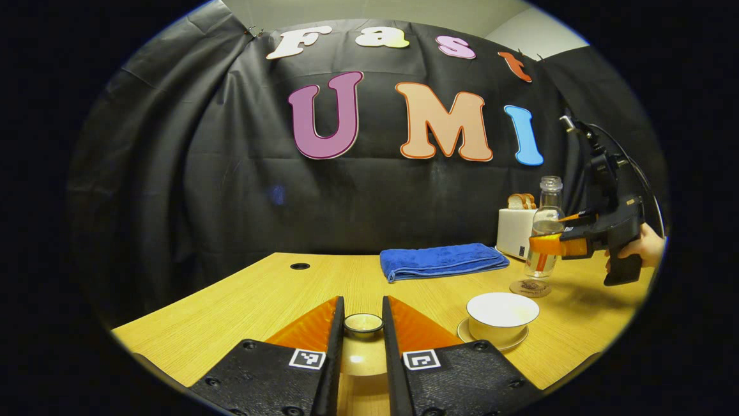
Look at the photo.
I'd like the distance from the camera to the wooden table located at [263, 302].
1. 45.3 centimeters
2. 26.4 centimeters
2

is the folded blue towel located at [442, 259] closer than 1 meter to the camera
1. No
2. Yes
2

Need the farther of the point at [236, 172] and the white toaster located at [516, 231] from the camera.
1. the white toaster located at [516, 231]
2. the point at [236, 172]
2

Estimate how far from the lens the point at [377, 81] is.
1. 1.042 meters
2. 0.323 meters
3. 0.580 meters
3

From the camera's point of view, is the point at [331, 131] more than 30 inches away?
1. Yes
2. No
2

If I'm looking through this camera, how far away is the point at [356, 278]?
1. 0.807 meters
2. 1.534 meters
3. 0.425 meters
3

